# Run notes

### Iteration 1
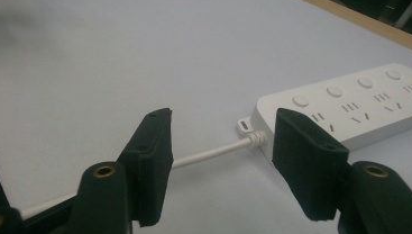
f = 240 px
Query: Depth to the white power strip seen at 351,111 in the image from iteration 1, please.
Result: 22.6 centimetres
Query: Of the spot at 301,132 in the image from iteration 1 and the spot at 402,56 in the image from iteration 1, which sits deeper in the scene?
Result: the spot at 402,56 in the image from iteration 1

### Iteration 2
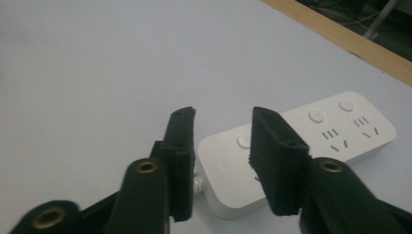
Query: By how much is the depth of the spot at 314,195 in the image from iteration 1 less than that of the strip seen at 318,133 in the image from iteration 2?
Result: 15.7 centimetres
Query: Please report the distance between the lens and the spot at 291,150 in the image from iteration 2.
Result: 7.6 centimetres
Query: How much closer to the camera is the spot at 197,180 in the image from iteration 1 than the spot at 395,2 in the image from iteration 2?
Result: 110.4 centimetres
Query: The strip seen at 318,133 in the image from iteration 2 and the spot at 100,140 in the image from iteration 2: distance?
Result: 21.2 centimetres
